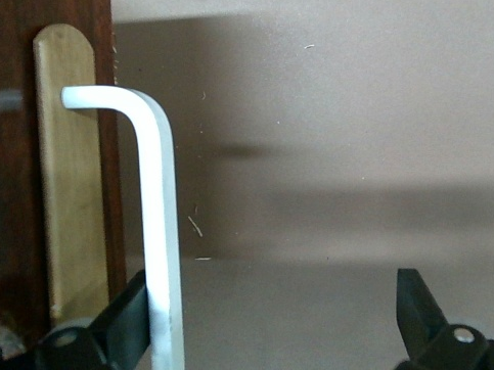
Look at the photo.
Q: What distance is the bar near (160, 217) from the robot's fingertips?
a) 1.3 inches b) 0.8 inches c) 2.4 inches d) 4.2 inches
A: c
